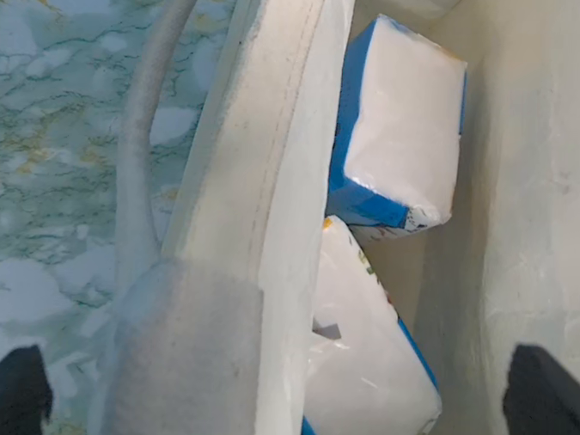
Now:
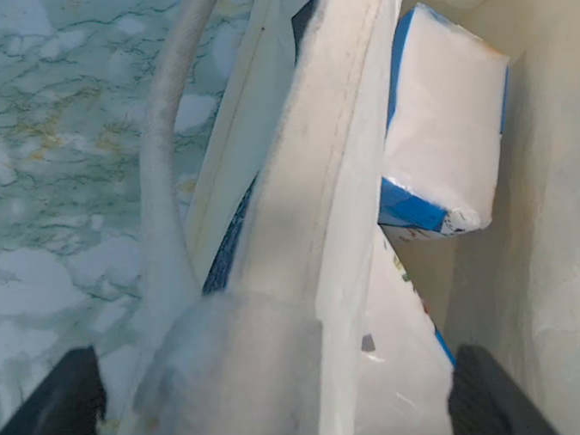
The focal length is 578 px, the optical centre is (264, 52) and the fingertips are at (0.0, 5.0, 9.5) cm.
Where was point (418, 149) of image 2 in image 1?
[381, 150]
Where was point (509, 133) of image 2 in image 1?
[468, 135]
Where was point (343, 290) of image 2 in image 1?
[289, 266]
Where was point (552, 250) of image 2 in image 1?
[501, 239]
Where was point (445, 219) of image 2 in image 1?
[407, 216]
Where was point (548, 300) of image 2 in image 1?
[498, 285]
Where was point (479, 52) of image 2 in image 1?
[438, 59]
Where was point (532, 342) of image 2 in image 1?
[485, 325]
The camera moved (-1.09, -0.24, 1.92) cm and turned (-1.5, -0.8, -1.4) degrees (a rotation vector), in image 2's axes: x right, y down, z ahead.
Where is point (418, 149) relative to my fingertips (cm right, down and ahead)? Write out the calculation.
In image 1: (381, 150)
Lens distortion: small
Corrected for the turn = (381, 150) rotated by (1.5, 0.8, 1.4) degrees = (387, 138)
Disparity in x = 387 − 418 = -31 px
Pixels from centre = 387 − 264 = 123 px
Depth = (focal length × move right − pixels from centre × move ahead) / disparity = (578 × (-1.09) − 123 × 1.92) / (-31) = (-630.02 − 236.16) / (-31) = -866.18 / (-31) = 27.9 cm
Right of the camera ≈ 7.4 cm
Down from the camera ≈ 4.4 cm
Offset = (right, down, depth) − fingertips = (7.4, 4.4, 27.9) − (0.0, 5.0, 9.5) = (7.4, -0.6, 18.4) cm
Between the fingers? no
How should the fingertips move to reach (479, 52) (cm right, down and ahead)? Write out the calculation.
In image 1: (438, 59)
Lens distortion: small
Corrected for the turn = (438, 59) rotated by (1.5, 0.8, 1.4) degrees = (447, 48)
Disparity in x = 447 − 479 = -32 px
Pixels from centre = 447 − 264 = 183 px
Depth = (focal length × move right − pixels from centre × move ahead) / disparity = (578 × (-1.09) − 183 × 1.92) / (-32) = (-630.02 − 351.36) / (-32) = -981.38 / (-32) = 30.7 cm
Right of the camera ≈ 11.3 cm
Down from the camera ≈ 0.1 cm
Offset = (right, down, depth) − fingertips = (11.3, 0.1, 30.7) − (0.0, 5.0, 9.5) = (11.3, -4.9, 21.2) cm
Between the fingers? no
